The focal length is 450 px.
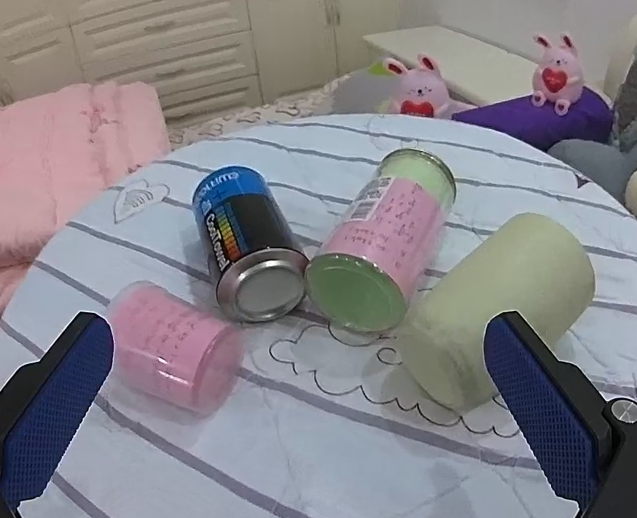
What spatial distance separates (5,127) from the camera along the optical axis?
3.551 feet

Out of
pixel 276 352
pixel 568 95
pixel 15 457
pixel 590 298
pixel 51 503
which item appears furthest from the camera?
pixel 568 95

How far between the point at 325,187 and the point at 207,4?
1701 millimetres

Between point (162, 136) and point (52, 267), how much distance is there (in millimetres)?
893

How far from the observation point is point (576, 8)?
1048 mm

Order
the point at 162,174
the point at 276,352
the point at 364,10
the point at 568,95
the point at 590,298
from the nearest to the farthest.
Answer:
the point at 590,298
the point at 276,352
the point at 162,174
the point at 568,95
the point at 364,10

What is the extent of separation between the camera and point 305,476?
21.9 cm

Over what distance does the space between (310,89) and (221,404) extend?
205.2 cm

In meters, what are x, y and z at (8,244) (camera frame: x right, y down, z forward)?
(-0.575, -0.005, 0.697)

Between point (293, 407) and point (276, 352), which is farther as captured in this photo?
point (276, 352)

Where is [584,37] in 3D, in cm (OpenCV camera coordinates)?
(82.6, -63.1, 107.2)

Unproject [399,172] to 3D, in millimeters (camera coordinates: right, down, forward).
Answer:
(58, -61, 314)

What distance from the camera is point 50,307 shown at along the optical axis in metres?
0.322

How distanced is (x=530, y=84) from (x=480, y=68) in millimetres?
194

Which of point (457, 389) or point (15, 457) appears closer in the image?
point (15, 457)

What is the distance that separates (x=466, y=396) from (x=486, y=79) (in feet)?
4.125

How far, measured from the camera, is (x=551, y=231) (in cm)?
23.2

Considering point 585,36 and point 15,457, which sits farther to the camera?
point 585,36

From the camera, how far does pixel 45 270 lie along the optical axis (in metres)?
0.357

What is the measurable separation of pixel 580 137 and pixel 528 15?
747 millimetres

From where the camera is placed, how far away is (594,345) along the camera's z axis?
0.830 feet

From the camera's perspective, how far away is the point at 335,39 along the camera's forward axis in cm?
197.9

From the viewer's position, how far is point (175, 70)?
5.951ft
